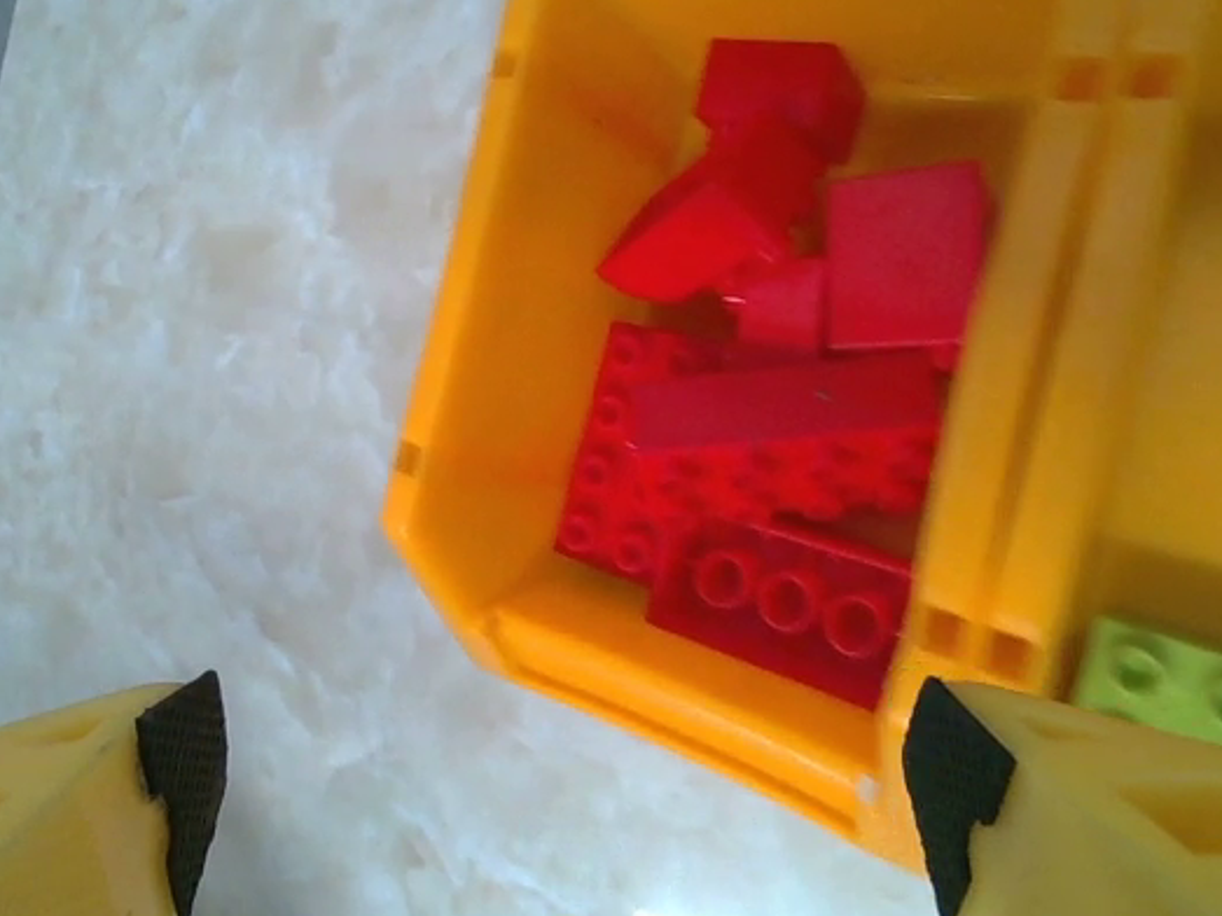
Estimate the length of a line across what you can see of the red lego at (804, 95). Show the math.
Actual size ≈ 4.1 cm
Endpoints: (704, 68), (861, 111)
Size in the image = √((861 − 704)² + (111 − 68)²) = 163 px
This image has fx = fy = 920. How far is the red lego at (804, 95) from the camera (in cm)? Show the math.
Distance = focal length × actual size ÷ size in the image = 920 × 4.1 ÷ 163 = 23.1 cm
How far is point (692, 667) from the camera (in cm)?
20.8
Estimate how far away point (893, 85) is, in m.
0.224
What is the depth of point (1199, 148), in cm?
19.4
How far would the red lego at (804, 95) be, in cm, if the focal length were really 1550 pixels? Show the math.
Distance = focal length × actual size ÷ size in the image = 1550 × 4.1 ÷ 163 = 39.0 cm
